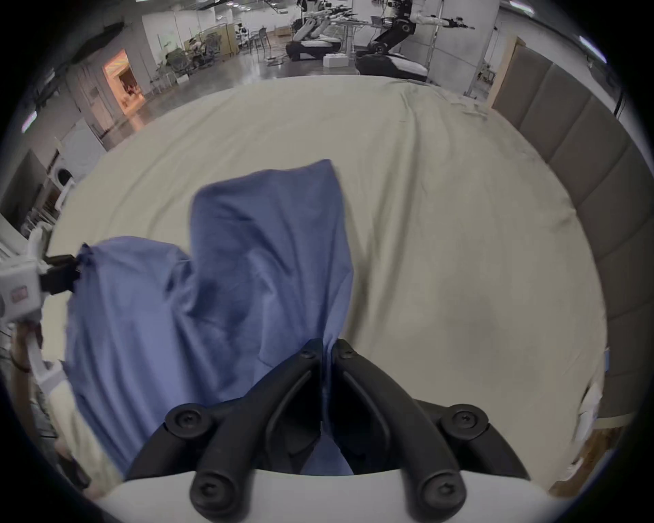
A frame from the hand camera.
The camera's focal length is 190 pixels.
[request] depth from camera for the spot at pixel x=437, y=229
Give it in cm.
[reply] 16.6cm or so.
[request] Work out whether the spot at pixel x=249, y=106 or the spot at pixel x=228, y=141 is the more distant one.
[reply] Farther: the spot at pixel x=249, y=106
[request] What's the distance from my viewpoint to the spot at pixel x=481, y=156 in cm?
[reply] The spot at pixel x=481, y=156 sits about 22.5cm away.
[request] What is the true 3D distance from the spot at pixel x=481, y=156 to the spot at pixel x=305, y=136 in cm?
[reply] 29.2cm or so.
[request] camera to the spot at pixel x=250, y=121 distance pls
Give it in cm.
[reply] Around 25.3cm.
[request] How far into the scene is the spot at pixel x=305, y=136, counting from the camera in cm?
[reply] 22.5cm.
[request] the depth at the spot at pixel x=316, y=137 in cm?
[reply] The spot at pixel x=316, y=137 sits about 22.3cm away.
